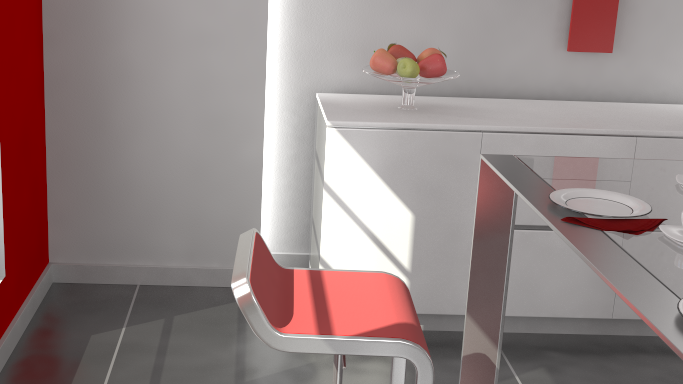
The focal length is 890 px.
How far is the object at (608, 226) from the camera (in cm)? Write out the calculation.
Endpoints: (562, 220), (662, 222)
Actual span ~ 20.7 cm
Span in the image = sqrt((662 - 562)**2 + (222 - 220)**2) = 100 px
Depth = focal length * actual span / span in the image = 890 * 20.7 / 100 = 184.2 cm
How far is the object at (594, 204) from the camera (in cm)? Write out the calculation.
Endpoints: (550, 197), (651, 207)
Actual span ~ 22.5 cm
Span in the image = sqrt((651 - 550)**2 + (207 - 197)**2) = 101 px
Depth = focal length * actual span / span in the image = 890 * 22.5 / 101 = 198.3 cm
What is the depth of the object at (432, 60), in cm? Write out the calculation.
Endpoints: (432, 47), (432, 77)
Actual span ~ 12.4 cm
Span in the image = 77 - 47 = 30 px
Depth = focal length * actual span / span in the image = 890 * 12.4 / 30 = 367.9 cm
